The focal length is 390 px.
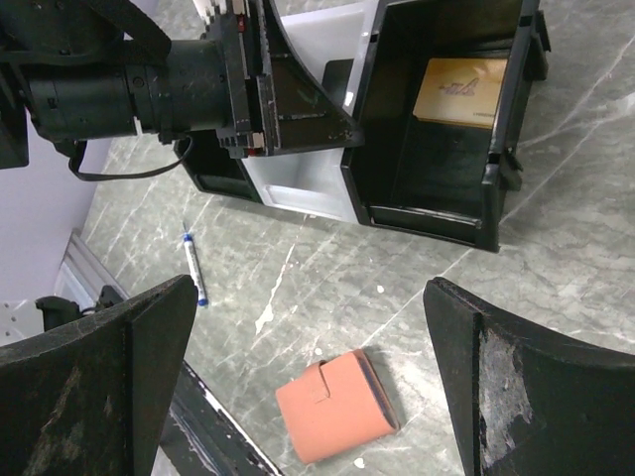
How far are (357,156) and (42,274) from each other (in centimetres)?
75.6

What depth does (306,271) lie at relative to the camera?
419 mm

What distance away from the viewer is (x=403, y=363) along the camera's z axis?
1.125 ft

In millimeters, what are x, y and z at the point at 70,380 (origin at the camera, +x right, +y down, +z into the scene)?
(-50, 29, 76)

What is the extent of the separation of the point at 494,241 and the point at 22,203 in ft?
2.536

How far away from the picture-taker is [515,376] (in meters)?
0.078

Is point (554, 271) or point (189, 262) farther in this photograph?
point (189, 262)

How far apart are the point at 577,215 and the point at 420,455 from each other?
0.228m

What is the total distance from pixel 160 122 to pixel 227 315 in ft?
0.978

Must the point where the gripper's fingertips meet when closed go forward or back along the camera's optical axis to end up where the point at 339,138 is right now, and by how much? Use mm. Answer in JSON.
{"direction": "forward", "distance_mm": 129}

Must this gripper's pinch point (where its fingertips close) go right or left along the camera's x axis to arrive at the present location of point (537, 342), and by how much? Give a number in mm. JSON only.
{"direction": "right", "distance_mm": 46}

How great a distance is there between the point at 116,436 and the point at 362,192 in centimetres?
25.9

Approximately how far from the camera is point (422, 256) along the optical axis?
1.133 ft

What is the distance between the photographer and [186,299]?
0.452ft

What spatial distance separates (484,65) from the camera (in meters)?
0.325

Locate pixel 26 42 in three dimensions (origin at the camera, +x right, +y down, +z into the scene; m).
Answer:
(-0.146, -0.095, 0.189)

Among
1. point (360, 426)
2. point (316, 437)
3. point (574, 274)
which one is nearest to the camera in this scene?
point (574, 274)

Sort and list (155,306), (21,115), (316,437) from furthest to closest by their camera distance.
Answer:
(316,437)
(21,115)
(155,306)

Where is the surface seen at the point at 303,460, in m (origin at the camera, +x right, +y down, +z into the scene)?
(-0.021, 0.212, 0.365)

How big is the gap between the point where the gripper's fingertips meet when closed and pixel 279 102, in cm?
14.6

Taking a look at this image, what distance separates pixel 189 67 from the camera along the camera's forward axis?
0.229 metres

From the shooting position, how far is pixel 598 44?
286 mm

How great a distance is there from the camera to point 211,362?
48.8 centimetres

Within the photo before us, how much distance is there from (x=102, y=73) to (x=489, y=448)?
9.61 inches

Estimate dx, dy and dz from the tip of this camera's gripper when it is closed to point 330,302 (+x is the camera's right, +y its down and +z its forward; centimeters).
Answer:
(0.9, 5.2, 24.5)

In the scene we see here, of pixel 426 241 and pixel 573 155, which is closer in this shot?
pixel 573 155

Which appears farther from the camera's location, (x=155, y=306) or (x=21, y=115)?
(x=21, y=115)
